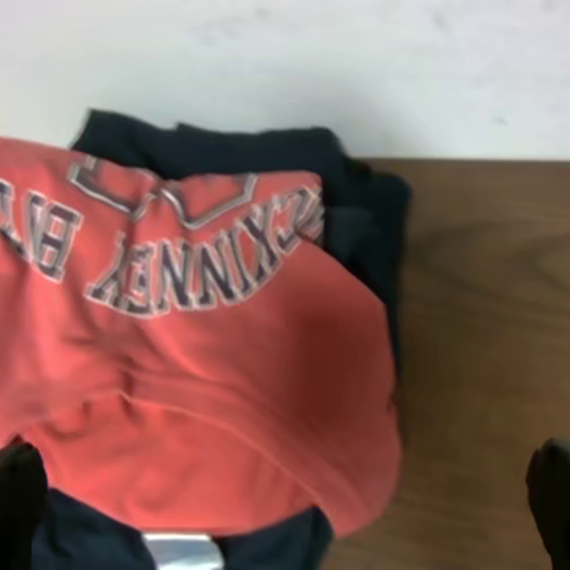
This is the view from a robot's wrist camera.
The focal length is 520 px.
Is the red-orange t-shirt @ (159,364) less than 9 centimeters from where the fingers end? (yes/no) No
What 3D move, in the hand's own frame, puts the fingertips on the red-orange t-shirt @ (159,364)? 7.1 centimeters to the left, then 9.2 centimeters down, then 16.5 centimeters forward
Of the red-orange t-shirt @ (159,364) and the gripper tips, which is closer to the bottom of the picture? The gripper tips
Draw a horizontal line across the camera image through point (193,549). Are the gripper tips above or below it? Above
